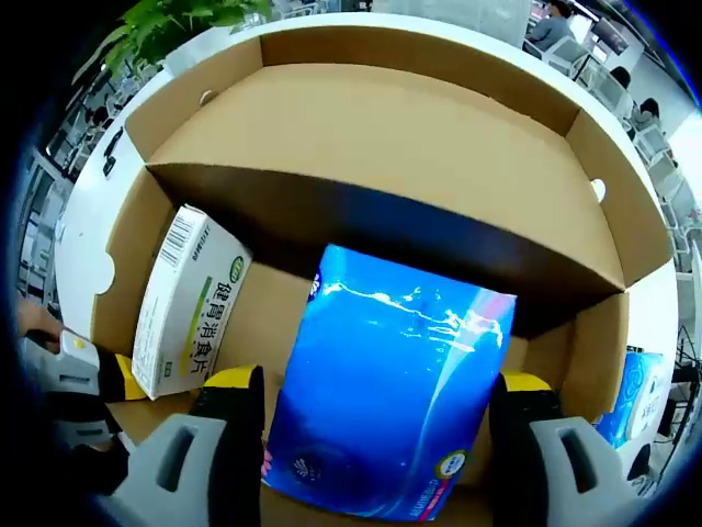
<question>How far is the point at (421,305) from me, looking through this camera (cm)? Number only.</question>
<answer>9.4</answer>
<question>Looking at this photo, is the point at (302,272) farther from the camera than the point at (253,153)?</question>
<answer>yep</answer>
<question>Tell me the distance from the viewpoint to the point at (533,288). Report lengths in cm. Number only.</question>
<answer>9.6</answer>
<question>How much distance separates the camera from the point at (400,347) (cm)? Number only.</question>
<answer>8.9</answer>
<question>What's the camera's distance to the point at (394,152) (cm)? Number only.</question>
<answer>8.1</answer>
